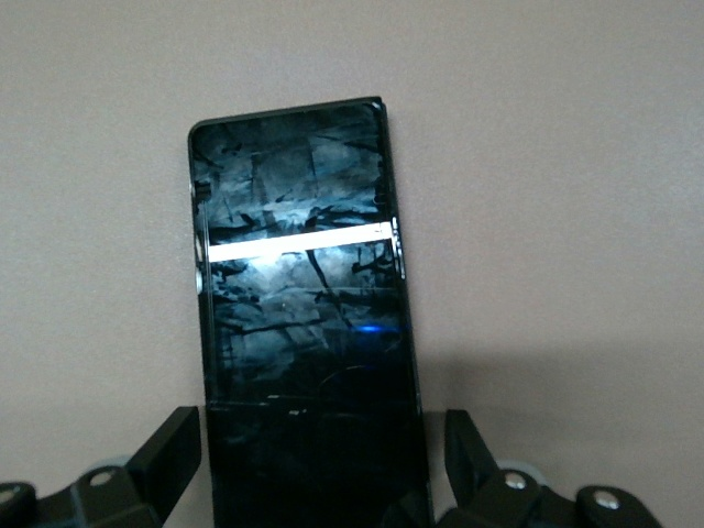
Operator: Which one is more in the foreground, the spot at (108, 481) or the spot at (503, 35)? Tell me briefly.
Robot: Looks like the spot at (108, 481).
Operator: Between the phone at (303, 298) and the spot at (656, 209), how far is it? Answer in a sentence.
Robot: It's about 13.0 cm.
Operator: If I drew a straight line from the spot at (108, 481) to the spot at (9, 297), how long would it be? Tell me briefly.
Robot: Roughly 10.2 cm in a straight line.
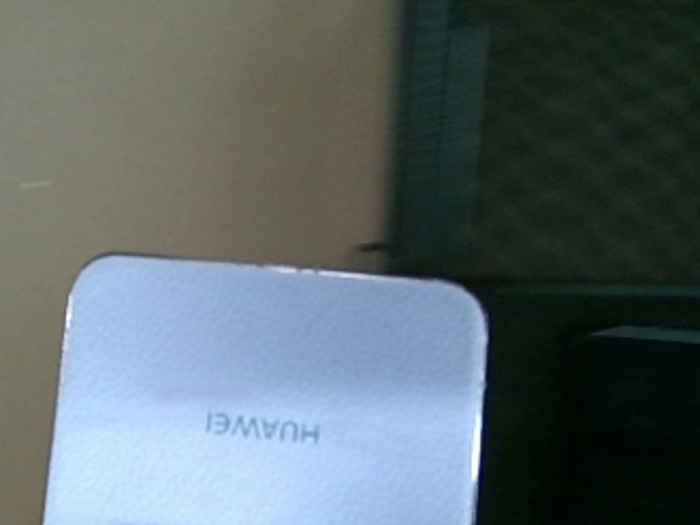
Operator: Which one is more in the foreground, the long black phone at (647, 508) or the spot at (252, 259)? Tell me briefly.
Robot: Looks like the long black phone at (647, 508).
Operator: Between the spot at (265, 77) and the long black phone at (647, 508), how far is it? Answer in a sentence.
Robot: It's about 25.4 cm.
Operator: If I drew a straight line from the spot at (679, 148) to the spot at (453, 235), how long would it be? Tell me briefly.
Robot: Roughly 12.8 cm in a straight line.
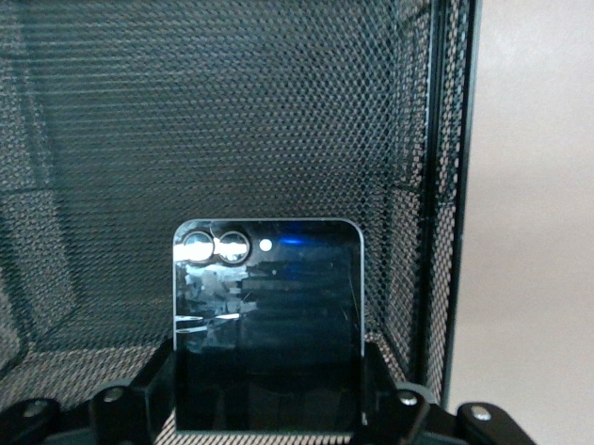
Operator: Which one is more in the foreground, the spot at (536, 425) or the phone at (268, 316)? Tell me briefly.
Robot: Looks like the phone at (268, 316).
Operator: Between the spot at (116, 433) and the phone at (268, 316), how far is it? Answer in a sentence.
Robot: It's about 6.0 cm.
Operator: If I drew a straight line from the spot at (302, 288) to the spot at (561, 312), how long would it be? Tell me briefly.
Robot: Roughly 31.8 cm in a straight line.
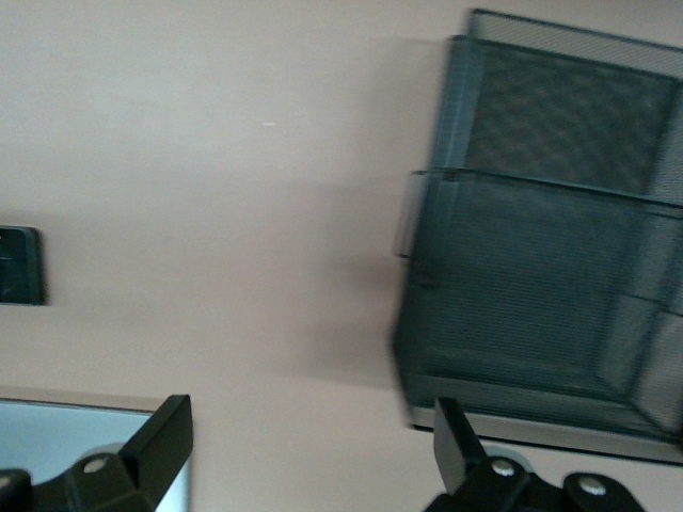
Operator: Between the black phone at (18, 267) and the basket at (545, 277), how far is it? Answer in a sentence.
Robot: It's about 56.3 cm.
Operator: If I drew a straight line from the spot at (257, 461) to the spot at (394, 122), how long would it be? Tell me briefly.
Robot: Roughly 42.0 cm in a straight line.
